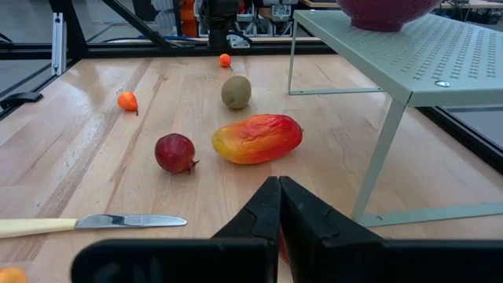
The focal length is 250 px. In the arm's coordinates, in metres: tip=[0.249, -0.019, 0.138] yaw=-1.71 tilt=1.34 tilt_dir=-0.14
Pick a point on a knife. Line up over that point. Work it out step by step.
Knife: at (14, 227)
Where the gripper would land: below the image
Gap right in the image ≈ -0.246 m
Gap up in the image ≈ 0.076 m
Image right, in the arm's axes = (cos(yaw), sin(yaw)) = (cos(-1.71), sin(-1.71)) = (-0.139, -0.990)
Image up, in the arm's axes = (-sin(yaw), cos(yaw)) = (0.990, -0.139)
Move = gap right × image right + gap up × image up = -0.246 × (-0.139, -0.990) + 0.076 × (0.990, -0.139) = (0.109, 0.233) m
Target = tip + move = (0.249, -0.019) + (0.109, 0.233) = (0.358, 0.214) m
Distance to move = √(0.109² + 0.233²) = 0.257 m
Lined up before the move (within 0.02 m)? 0.257 ≥ 0.02, so no
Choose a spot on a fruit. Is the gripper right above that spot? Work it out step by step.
Fruit: at (252, 141)
Where the gripper would land: below the image
Gap right in the image ≈ -0.013 m
Gap up in the image ≈ 0.183 m
Image right, in the arm's axes = (cos(yaw), sin(yaw)) = (cos(-1.71), sin(-1.71)) = (-0.139, -0.990)
Image up, in the arm's axes = (-sin(yaw), cos(yaw)) = (0.990, -0.139)
Move = gap right × image right + gap up × image up = -0.013 × (-0.139, -0.990) + 0.183 × (0.990, -0.139) = (0.183, -0.013) m
Target = tip + move = (0.249, -0.019) + (0.183, -0.013) = (0.432, -0.032) m
Distance to move = √(0.183² + (-0.013)²) = 0.183 m
Lined up (within 0.02 m)? 0.183 ≥ 0.02, so no
